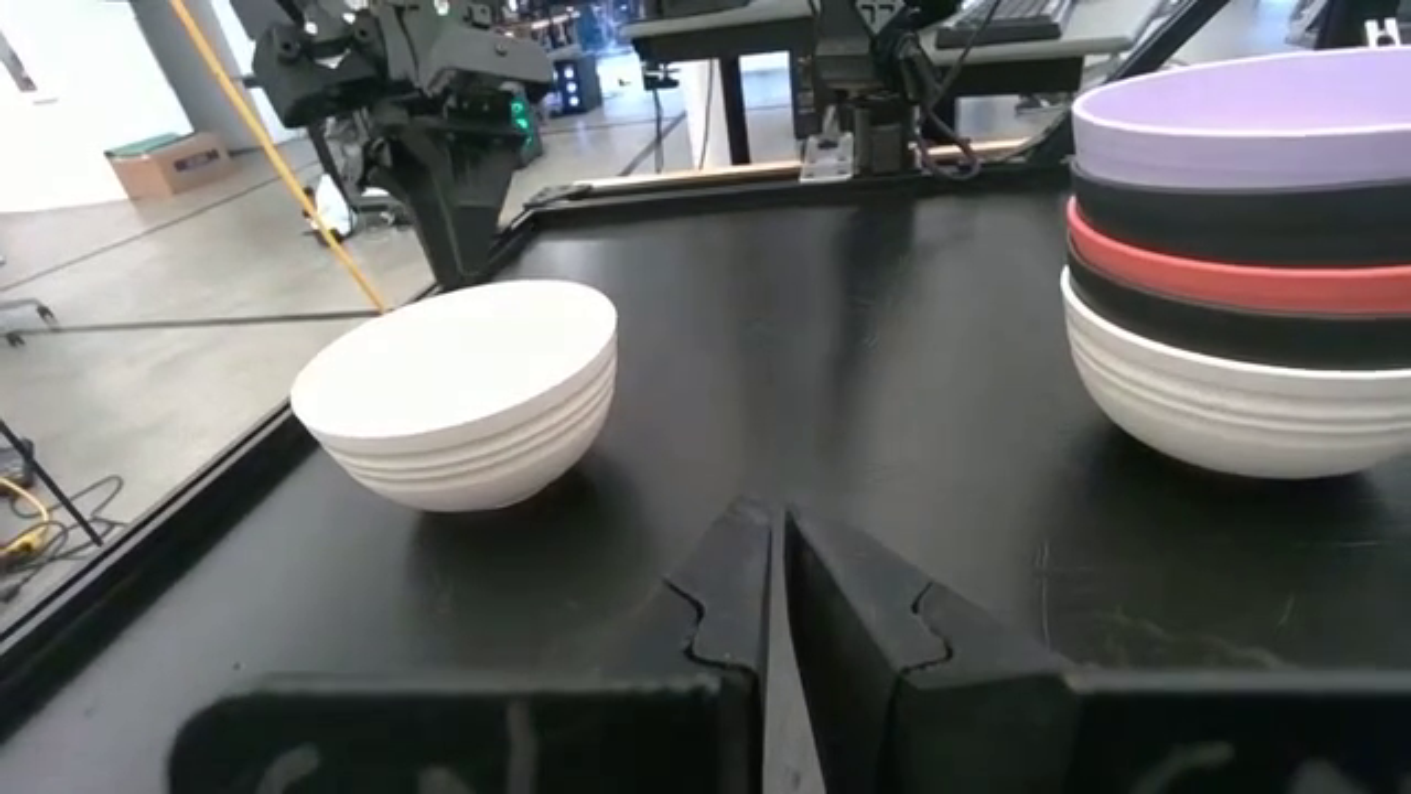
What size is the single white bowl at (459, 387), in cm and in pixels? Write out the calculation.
Actual span ≈ 14.4 cm
Edges: (292, 395), (611, 395)
Span in the image = 611 - 292 = 319 px
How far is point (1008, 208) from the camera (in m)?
0.61
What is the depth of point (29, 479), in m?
2.18
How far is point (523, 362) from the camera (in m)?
0.40
